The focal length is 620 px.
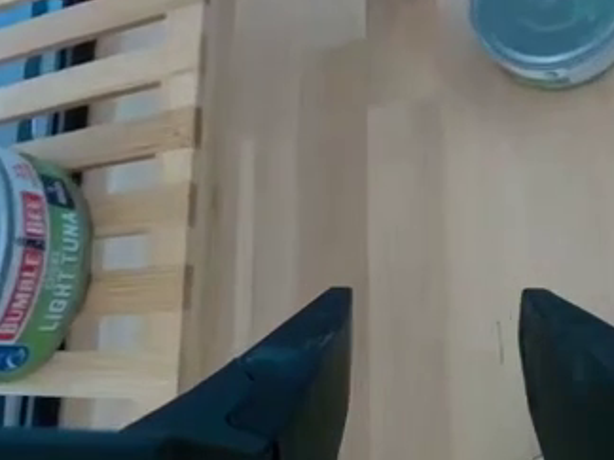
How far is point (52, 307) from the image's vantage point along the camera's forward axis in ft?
0.72

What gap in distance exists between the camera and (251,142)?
0.41m

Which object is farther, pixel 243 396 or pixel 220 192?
pixel 220 192

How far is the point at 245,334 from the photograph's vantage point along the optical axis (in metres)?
0.39

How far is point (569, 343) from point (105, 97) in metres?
0.20

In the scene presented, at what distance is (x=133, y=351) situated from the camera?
21.3 centimetres

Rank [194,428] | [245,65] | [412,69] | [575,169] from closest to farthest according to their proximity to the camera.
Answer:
[194,428]
[575,169]
[412,69]
[245,65]

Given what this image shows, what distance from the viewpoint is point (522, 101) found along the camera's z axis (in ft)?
1.06

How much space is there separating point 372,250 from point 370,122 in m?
0.08

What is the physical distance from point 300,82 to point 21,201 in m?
0.23

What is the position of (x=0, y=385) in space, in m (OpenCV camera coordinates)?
(-0.109, 0.056, 0.235)

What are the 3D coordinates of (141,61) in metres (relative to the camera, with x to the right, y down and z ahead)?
(-0.059, -0.061, 0.230)

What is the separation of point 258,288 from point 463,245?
13.1 cm

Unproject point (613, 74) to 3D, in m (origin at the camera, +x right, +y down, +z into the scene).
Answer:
(0.159, -0.081, 0.300)

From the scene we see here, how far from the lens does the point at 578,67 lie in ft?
0.95

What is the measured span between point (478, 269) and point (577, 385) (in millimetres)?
247

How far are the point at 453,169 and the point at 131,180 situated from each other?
0.591ft

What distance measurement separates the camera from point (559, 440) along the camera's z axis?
85 mm

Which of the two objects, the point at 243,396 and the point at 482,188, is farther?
the point at 482,188

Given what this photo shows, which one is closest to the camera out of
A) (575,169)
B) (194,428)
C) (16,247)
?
(194,428)

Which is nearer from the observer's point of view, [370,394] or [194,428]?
[194,428]

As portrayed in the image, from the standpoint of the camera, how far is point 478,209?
0.33m

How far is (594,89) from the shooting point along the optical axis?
0.995 feet
